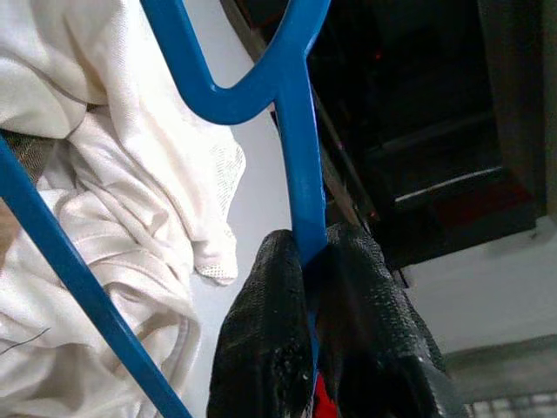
Input: How much distance separates the camera from pixel 401,300 (millimetres)? Return JSON.
Output: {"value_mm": 67}
Input: How far off is pixel 209,91 from whoever took this picture (millimetres)? Return JSON.
Output: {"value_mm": 74}
Input: distance camera pixel 184,308
[millimetres] Return JSON.
Output: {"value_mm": 195}
Input: Ranking pixel 365,271 and pixel 76,394 by distance from the camera, which comes out farther? Return JSON.
Output: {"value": "pixel 76,394"}
Input: Roughly how far is pixel 401,300 from pixel 365,271 in the actual scene (millimetres)? Return JSON.
Output: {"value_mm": 9}
